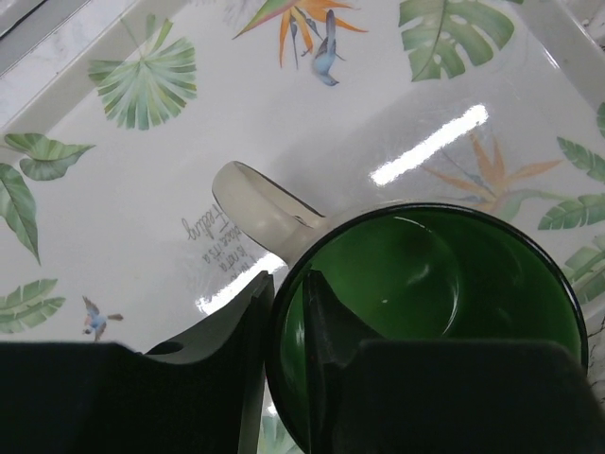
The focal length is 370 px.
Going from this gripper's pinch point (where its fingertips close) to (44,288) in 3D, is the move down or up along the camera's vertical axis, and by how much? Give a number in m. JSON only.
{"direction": "down", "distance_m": 0.020}

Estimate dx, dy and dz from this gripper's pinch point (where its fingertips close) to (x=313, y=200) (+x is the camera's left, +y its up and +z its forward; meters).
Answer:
(-0.012, 0.037, 0.079)

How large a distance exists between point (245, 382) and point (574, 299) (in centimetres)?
11.6

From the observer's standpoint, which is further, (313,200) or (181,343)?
(313,200)

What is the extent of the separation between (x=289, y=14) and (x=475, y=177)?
14.9cm

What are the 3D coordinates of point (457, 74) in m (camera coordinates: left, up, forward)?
(-0.089, 0.093, 0.217)

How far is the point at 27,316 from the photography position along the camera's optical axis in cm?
25.6

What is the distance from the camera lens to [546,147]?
0.706 ft

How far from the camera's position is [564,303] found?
0.13 m

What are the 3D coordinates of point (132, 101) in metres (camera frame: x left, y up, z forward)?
(0.111, 0.084, 0.237)

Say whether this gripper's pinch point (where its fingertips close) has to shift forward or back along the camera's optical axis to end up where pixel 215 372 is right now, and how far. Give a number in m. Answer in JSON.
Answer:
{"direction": "back", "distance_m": 0.100}

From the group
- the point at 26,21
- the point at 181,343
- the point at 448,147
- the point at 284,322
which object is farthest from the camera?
the point at 26,21

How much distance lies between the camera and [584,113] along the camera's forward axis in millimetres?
212

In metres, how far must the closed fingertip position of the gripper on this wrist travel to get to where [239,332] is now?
0.06

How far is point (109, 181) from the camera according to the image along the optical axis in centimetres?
24.2

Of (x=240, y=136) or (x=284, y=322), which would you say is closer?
(x=284, y=322)

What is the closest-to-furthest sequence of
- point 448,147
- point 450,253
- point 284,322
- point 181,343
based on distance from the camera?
point 181,343, point 284,322, point 450,253, point 448,147

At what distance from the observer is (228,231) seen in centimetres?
23.5

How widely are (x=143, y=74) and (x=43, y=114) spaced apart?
73 millimetres

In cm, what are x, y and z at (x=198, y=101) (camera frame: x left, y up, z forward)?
(6.8, 8.2, 23.2)

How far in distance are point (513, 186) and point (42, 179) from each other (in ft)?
0.99

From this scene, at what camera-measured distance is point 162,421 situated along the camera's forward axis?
41mm

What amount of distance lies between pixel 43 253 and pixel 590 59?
0.36 metres

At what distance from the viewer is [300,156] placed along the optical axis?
227 mm

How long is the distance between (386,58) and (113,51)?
171 mm

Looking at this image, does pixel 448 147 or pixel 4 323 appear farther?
pixel 4 323

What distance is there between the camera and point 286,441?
24.2 centimetres
